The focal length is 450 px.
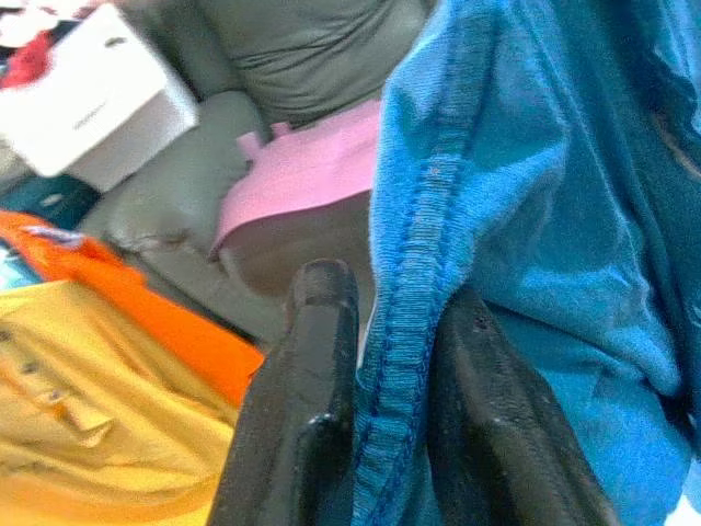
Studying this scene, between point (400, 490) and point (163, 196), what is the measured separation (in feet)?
3.024

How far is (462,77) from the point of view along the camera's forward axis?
0.081 metres

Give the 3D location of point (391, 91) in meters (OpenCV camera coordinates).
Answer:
(0.007, -0.032, 0.081)

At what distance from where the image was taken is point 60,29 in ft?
3.096

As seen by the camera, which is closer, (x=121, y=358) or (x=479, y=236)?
(x=479, y=236)

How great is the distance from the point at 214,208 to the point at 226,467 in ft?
3.015

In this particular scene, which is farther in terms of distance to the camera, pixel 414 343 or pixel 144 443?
pixel 144 443

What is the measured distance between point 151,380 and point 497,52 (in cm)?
64.5

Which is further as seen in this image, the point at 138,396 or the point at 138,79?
the point at 138,79

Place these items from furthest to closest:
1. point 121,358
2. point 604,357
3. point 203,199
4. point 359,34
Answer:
point 359,34 > point 203,199 > point 121,358 > point 604,357

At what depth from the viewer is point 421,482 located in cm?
7.8

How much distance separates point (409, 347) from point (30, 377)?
61.9 centimetres

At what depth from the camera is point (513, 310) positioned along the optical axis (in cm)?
10.5

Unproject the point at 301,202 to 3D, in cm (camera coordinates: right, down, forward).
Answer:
(-9.2, -11.1, 80.1)

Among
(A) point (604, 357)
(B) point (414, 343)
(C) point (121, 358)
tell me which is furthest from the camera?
(C) point (121, 358)

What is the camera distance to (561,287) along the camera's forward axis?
0.107m

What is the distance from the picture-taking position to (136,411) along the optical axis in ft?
1.930

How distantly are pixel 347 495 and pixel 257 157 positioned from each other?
1.104m

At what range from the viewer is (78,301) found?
54.8 centimetres

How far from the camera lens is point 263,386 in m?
0.064

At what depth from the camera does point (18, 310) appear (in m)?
0.505

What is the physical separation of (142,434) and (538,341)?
629 mm

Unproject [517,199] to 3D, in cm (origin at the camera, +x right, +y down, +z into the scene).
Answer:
(3.3, -1.3, 8.7)
